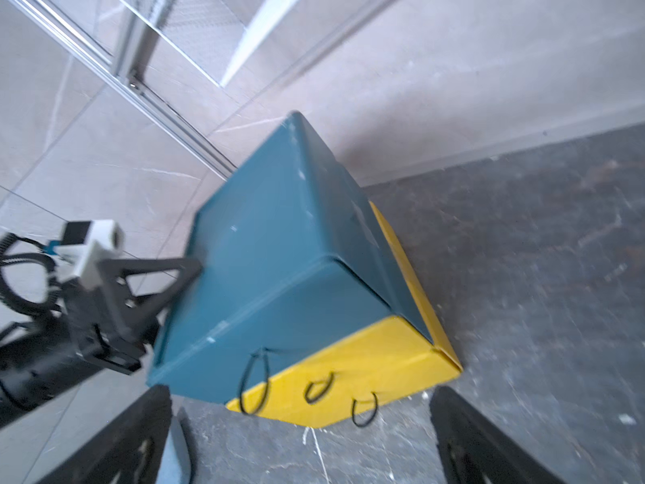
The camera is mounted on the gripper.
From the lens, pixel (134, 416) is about 7.2 cm away.
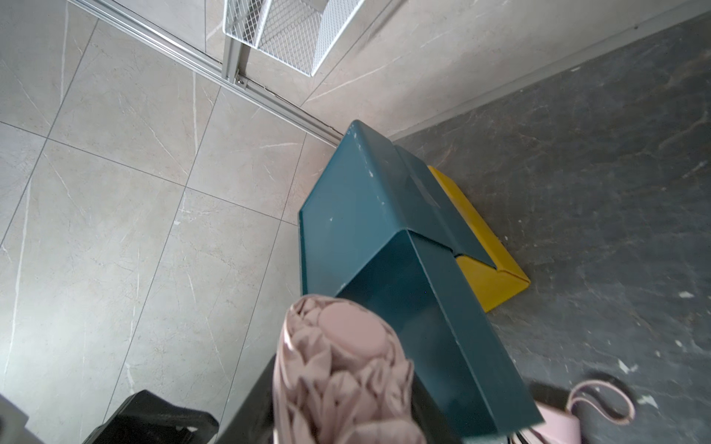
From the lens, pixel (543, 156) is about 33.8 cm away.
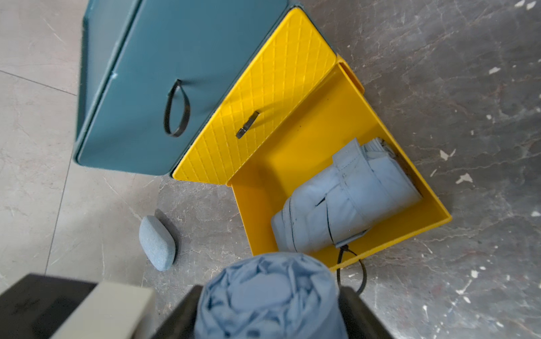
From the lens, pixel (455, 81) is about 20.7 cm away.
